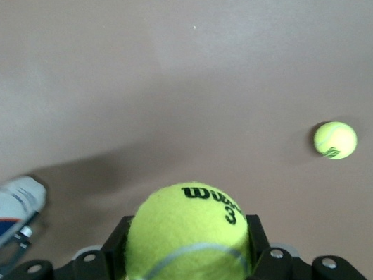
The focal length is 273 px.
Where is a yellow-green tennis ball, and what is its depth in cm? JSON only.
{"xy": [185, 220], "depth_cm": 11.5}
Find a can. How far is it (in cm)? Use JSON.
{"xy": [7, 211], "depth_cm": 39.9}
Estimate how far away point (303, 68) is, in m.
0.49
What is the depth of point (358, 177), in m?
0.54
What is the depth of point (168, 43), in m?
0.47
